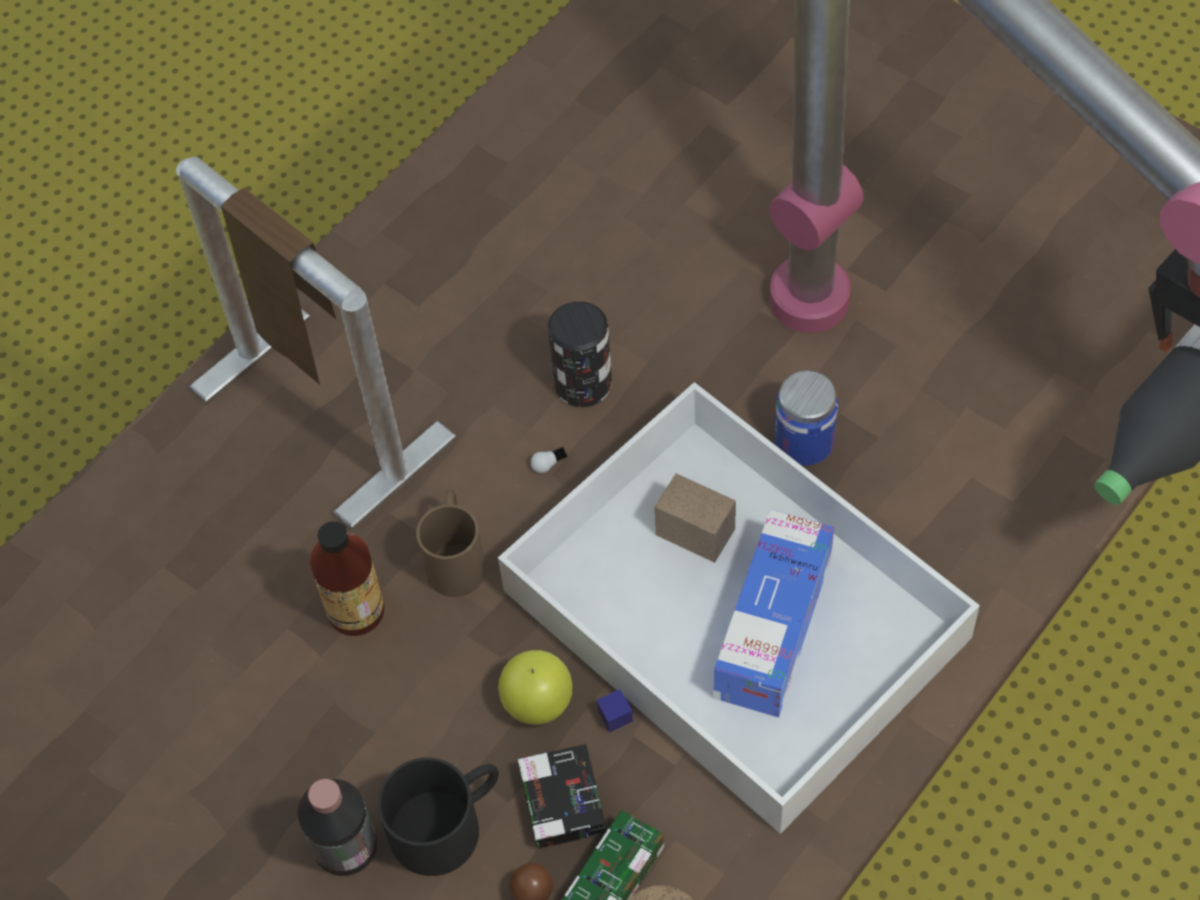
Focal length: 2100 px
Q1. dist the bulb @ x=547, y=459 to point x=697, y=574, in feet? Number only.
A1. 0.7

Q2. Does the bulb @ x=547, y=459 lie beyond 4 ft of the camera? (yes/no)
A2. yes

Q3. Point x=369, y=143: less than 6 ft from camera? (yes/no)
A3. no

Q4. How much distance separates the camera from point x=813, y=459, in feet? Number only.
A4. 7.6

Q5. Distance of the box @ x=773, y=613 from the lens, in feet? Number only.
A5. 7.1

